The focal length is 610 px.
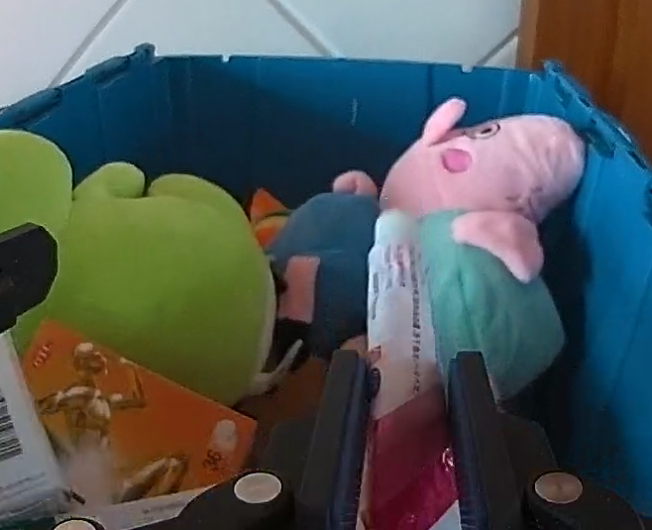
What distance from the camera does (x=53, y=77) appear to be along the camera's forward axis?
0.77m

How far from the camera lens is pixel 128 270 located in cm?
25.1

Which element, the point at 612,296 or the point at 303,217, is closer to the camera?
the point at 612,296

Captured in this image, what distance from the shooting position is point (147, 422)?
19.1 cm

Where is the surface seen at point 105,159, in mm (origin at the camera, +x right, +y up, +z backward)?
(-182, 82, -471)

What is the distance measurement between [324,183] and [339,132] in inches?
2.08

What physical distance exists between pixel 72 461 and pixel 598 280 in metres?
0.26

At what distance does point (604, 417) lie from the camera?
0.853ft

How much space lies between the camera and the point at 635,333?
0.24 meters

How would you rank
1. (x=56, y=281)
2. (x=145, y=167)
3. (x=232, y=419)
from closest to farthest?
(x=232, y=419), (x=56, y=281), (x=145, y=167)

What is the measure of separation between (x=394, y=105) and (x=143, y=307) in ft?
1.19

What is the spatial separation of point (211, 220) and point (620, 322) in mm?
199

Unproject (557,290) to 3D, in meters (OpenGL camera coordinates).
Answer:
(0.141, -0.017, -0.356)

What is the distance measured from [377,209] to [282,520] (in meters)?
0.31

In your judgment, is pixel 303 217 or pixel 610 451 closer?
pixel 610 451

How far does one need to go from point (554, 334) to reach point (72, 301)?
0.23 meters

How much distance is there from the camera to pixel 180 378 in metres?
0.26

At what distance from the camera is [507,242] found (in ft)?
0.99

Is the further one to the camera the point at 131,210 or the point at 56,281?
the point at 131,210

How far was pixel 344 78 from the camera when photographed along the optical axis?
0.54m

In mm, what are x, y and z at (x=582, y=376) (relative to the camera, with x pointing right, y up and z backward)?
(133, -61, -298)

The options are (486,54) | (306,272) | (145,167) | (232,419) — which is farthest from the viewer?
(486,54)

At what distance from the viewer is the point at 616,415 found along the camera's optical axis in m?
0.25
